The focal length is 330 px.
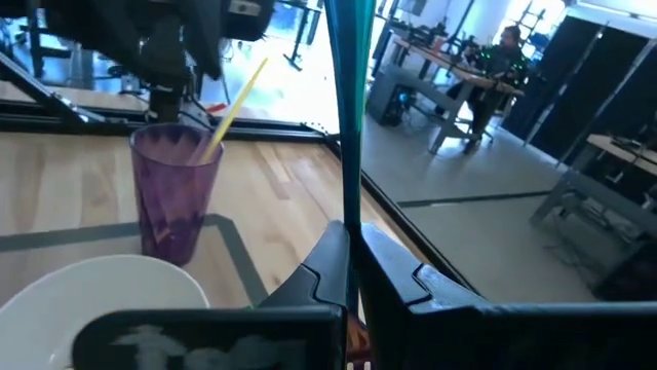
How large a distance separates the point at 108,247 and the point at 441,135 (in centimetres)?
335.4

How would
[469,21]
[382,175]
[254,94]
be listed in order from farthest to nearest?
1. [469,21]
2. [254,94]
3. [382,175]

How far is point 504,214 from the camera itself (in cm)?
281.9

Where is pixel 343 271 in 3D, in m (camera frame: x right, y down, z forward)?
(0.004, 0.019, 0.072)

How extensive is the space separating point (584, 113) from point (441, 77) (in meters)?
1.83

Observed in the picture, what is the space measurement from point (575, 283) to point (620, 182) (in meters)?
0.77

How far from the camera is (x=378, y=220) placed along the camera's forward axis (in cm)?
62.4

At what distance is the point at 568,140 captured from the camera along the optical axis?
13.483ft

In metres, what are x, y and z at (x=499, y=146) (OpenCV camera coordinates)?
(2.325, -0.496, 4.480)

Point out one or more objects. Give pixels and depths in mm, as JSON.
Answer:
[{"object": "slim teal handle", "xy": [344, 103], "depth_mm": 89}]

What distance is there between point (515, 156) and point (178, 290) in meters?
4.79

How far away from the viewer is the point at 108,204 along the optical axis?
45.3 cm

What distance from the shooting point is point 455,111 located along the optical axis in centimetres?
325.5

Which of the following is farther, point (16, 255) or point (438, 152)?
point (438, 152)

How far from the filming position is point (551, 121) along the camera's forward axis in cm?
421.1

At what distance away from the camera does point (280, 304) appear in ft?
0.19

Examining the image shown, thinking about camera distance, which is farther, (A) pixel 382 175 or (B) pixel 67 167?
(A) pixel 382 175

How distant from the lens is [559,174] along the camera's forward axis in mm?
4260
